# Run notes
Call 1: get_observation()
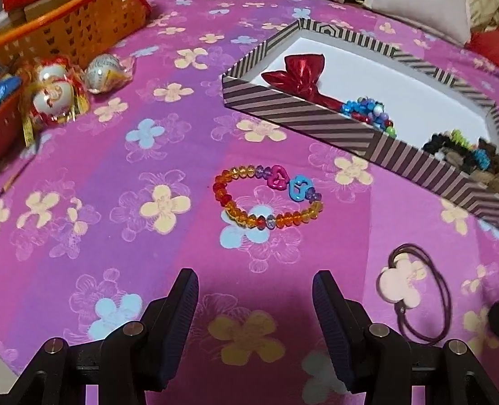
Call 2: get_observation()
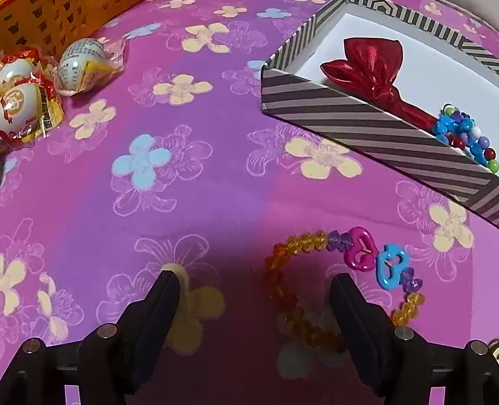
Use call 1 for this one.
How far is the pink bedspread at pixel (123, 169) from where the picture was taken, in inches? 8.7
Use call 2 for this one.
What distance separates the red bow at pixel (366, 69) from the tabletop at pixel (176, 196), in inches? 6.0
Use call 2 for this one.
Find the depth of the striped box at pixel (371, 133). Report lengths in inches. 5.6
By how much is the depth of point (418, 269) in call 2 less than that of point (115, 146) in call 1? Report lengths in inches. 4.5
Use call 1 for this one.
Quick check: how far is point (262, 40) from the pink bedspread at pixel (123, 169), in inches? 11.5
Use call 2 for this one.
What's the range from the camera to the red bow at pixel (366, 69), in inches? 6.6
